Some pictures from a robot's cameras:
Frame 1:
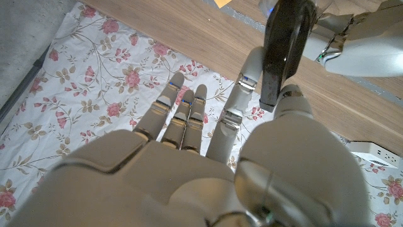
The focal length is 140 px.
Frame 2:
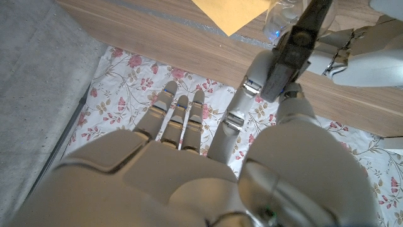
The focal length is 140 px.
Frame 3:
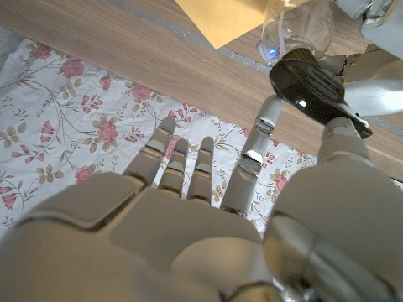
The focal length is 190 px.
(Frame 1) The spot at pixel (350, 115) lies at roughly 0.463 metres from the camera.
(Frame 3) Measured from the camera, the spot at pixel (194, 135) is 0.617 metres away.
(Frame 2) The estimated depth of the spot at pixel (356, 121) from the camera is 0.532 metres.
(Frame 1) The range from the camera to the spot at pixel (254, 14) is 0.296 metres.
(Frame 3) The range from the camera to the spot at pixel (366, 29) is 0.153 metres.
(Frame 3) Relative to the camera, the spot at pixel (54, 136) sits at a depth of 0.568 metres.
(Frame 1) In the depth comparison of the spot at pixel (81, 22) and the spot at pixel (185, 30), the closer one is the spot at pixel (185, 30).
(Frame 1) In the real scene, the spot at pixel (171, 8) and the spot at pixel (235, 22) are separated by 0.181 metres, point to point.
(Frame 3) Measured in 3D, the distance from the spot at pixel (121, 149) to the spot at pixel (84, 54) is 0.264 metres.
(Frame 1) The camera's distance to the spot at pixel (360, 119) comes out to 0.458 metres.
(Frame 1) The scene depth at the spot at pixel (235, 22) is 0.331 metres.
